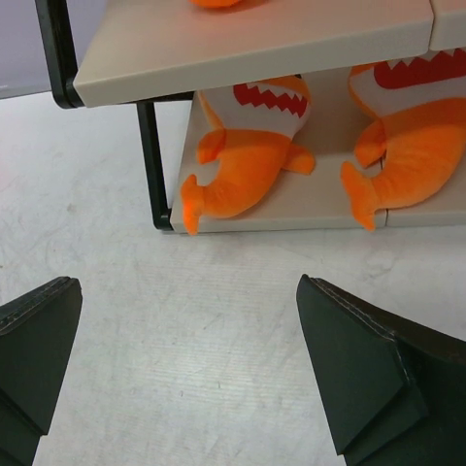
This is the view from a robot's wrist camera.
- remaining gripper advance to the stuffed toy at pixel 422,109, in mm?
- 224mm.
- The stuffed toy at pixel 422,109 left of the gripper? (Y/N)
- N.
